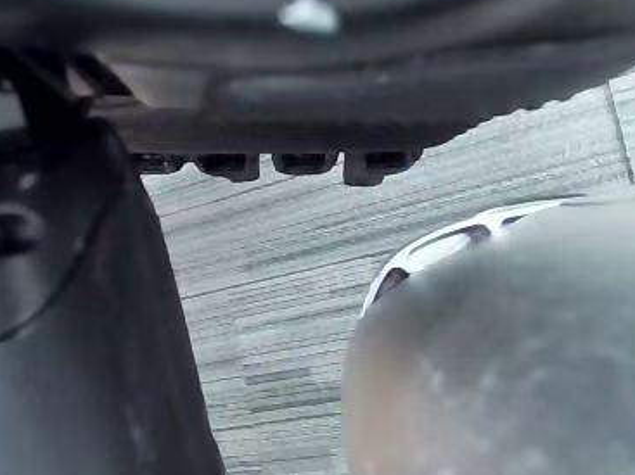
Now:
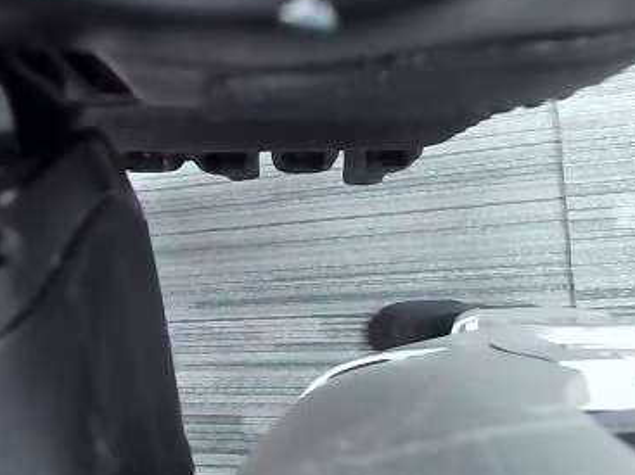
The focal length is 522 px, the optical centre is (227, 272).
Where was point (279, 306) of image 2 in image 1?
[326, 261]
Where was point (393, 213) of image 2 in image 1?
hidden
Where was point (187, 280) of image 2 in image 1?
[229, 255]
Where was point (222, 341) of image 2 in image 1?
[275, 307]
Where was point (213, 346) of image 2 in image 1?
[267, 314]
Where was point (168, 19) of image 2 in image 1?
on the gripper
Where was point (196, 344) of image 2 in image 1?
[250, 316]
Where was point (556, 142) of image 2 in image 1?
hidden
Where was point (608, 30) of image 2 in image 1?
on the gripper
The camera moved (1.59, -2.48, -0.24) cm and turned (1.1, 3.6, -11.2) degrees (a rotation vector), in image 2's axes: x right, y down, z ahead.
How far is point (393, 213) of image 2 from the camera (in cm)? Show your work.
Same point in image 1: hidden, so can't triangulate
Depth by eye ≈ 61.7 cm
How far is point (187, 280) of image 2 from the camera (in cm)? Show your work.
Same point in image 1: (229, 255)
Lens distortion: small
With the camera's turn undone = (229, 255) rotated by (-1.1, -3.6, 11.2) degrees = (199, 262)
Disparity in y = 262 - 280 = -18 px
Pixels from centre = 262 - 272 = -10 px
Depth = (focal length · move down - pixels from centre · move ahead) / disparity = (522 · (-2.48) - (-10) · (-0.24)) / (-18) = (-1294.56 - 2.4) / (-18) = -1296.96 / (-18) = 72.1 cm
